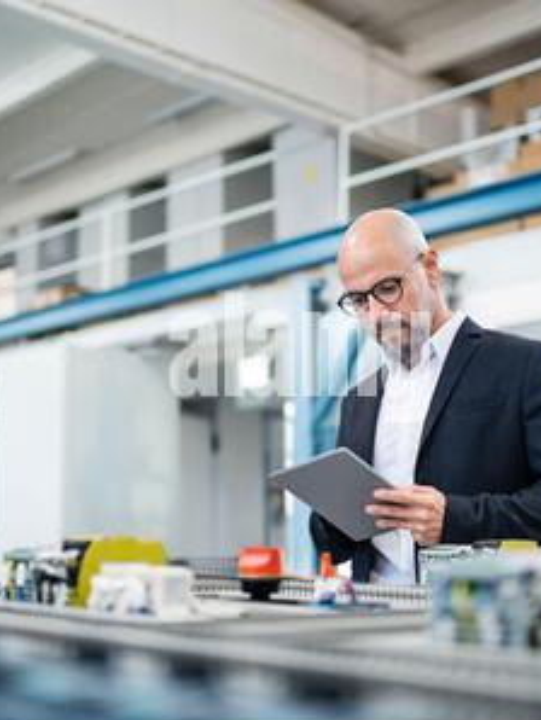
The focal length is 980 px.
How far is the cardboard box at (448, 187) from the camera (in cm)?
569.5
